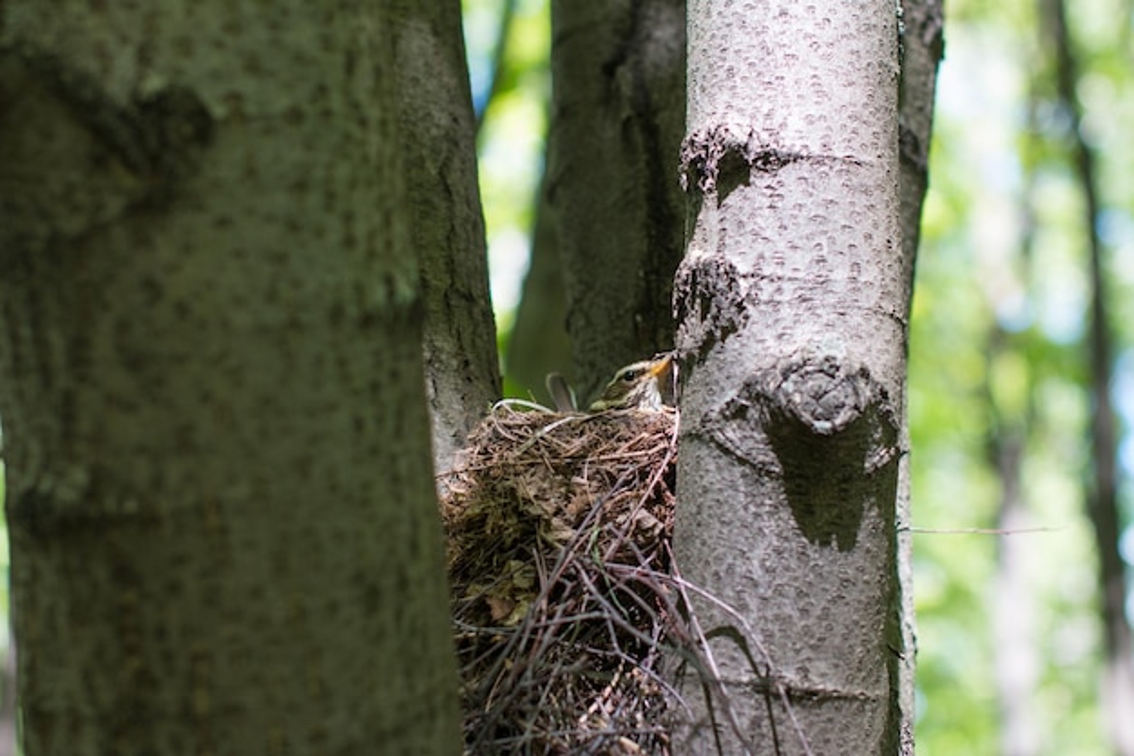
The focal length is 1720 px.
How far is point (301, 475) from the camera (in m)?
0.834
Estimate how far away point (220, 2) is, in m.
0.826
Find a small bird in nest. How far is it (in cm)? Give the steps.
Pixel: (620, 387)
Edge pixels: (553, 399), (667, 376)
Size in the image = sqrt((667 - 553)^2 + (399 - 376)^2) = 116 px
Physical size ≈ 9.5 cm
Distance from the camera = focal length * physical size / size in the image = 1720 * 9.5 / 116 = 140.9 cm
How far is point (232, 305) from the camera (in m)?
0.824
